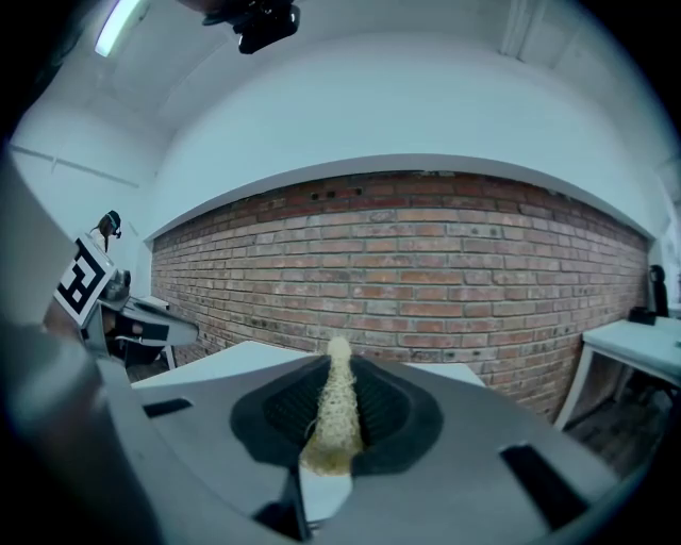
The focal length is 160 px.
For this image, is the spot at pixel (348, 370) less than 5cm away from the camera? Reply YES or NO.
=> NO
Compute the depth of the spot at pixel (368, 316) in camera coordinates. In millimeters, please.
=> Seen from the camera, the spot at pixel (368, 316) lies at a depth of 583mm.
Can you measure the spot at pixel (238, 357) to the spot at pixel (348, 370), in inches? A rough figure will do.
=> The real-world distance between the spot at pixel (238, 357) and the spot at pixel (348, 370) is approximately 20in.
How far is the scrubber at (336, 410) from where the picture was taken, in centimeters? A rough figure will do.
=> The scrubber at (336, 410) appears at a camera distance of 8cm.
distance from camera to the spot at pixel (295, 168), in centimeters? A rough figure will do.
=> The z-distance from the camera to the spot at pixel (295, 168) is 54cm.
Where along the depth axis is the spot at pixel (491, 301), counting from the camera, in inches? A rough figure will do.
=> In camera coordinates, the spot at pixel (491, 301) has a depth of 18in.
